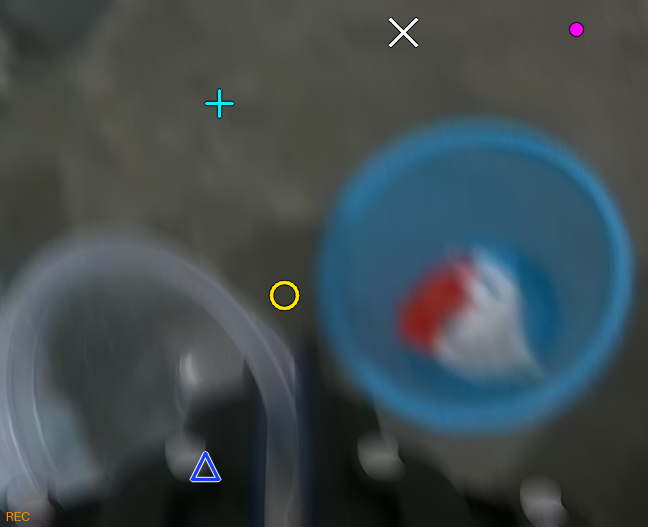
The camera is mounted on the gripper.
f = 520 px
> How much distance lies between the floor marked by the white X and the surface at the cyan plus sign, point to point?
approx. 33.5 cm
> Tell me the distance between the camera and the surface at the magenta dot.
approx. 63.9 cm
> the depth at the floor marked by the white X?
approx. 75.4 cm
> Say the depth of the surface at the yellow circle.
approx. 70.0 cm
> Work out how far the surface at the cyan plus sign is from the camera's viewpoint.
approx. 85.3 cm
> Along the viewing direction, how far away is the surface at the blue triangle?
approx. 7.4 cm
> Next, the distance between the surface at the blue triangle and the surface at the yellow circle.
approx. 62.7 cm
